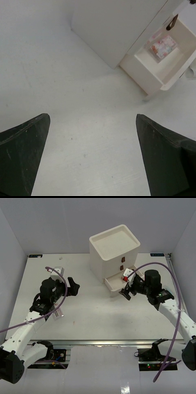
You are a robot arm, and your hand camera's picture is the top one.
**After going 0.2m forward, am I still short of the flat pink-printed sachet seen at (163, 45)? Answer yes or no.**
yes

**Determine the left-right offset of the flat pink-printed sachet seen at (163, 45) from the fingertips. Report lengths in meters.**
0.207m to the right

